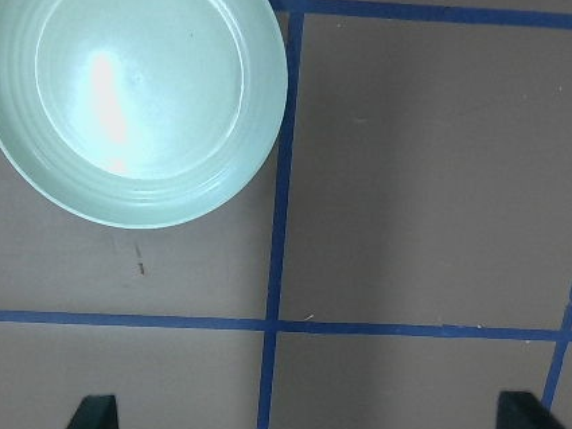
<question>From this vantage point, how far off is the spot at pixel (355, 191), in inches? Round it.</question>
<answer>18 inches</answer>
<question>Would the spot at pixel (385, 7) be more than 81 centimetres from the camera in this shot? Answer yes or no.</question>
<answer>no</answer>
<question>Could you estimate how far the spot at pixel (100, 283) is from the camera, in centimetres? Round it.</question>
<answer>47 centimetres</answer>
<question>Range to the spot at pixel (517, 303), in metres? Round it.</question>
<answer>0.50 metres</answer>
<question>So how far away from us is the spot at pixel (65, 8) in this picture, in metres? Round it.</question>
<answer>0.40 metres</answer>
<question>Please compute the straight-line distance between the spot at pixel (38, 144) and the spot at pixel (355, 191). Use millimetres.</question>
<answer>223 millimetres</answer>
